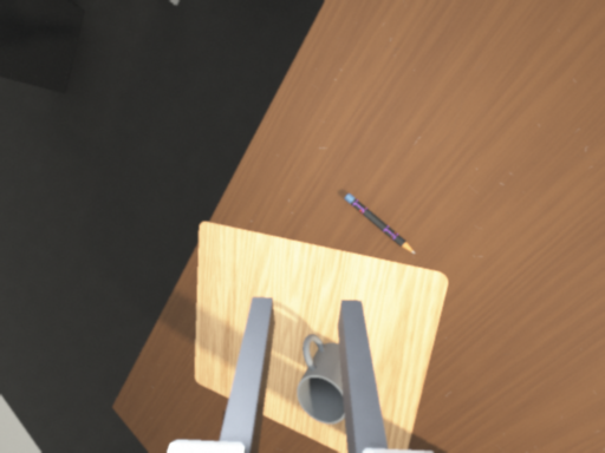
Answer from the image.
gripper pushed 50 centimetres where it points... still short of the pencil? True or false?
false

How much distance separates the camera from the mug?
The camera sees the mug at a depth of 40.0 centimetres.

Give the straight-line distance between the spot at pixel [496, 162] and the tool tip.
The gap from the gripper tips to the spot at pixel [496, 162] is around 31.5 centimetres.

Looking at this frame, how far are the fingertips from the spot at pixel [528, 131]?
The spot at pixel [528, 131] is located 33.6 centimetres from the end effector's fingertips.

